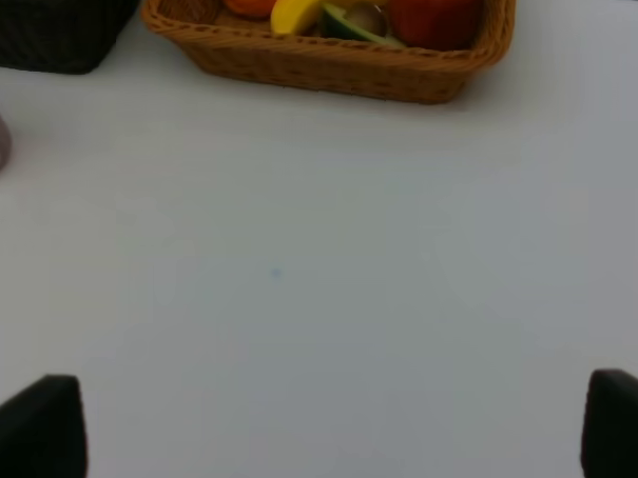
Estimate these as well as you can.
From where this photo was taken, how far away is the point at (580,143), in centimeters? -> The camera is 50.1 centimeters from the point at (580,143).
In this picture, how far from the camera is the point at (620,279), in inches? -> The depth is 16.7 inches.
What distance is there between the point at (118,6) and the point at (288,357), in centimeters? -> Just about 38.1 centimeters.
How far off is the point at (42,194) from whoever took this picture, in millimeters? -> I'd estimate 493 millimeters.
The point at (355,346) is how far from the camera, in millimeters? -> Approximately 403 millimeters.
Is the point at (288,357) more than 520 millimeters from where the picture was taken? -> Nope.
